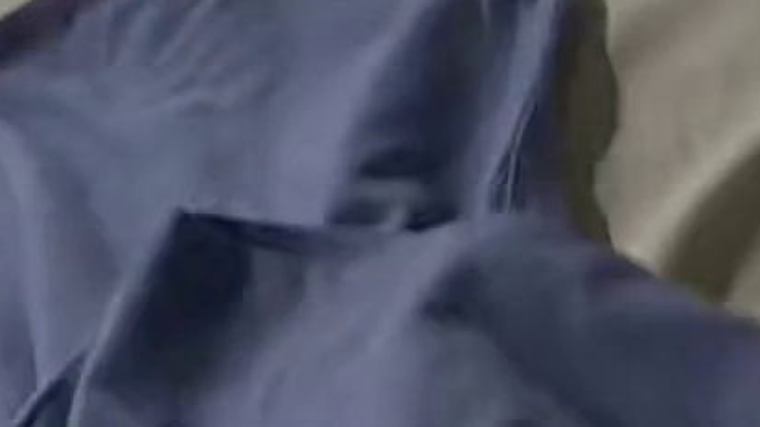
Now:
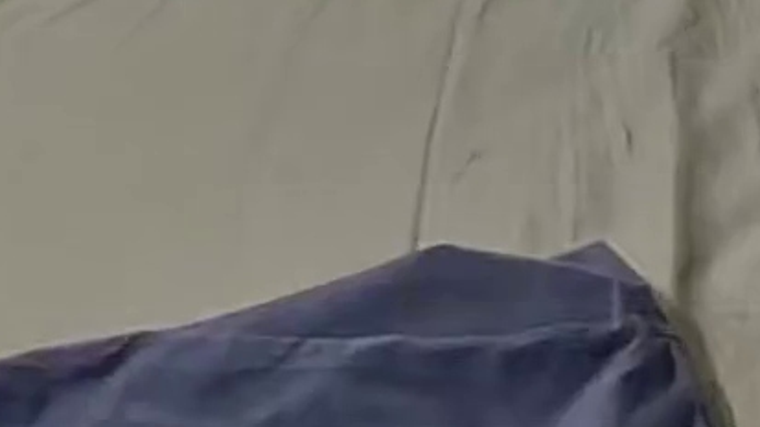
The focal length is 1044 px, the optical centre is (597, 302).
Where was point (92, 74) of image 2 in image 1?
out of view
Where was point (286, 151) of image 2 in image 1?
out of view
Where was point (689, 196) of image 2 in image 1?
out of view
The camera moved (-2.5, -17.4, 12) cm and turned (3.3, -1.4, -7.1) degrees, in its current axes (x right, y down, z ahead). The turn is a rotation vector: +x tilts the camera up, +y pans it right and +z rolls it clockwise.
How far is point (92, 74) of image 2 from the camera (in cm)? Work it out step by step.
In image 1: out of view, so can't triangulate
Depth by eye ≈ 64.5 cm
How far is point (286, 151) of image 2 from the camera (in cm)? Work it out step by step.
In image 1: out of view, so can't triangulate
Depth by eye ≈ 50.8 cm
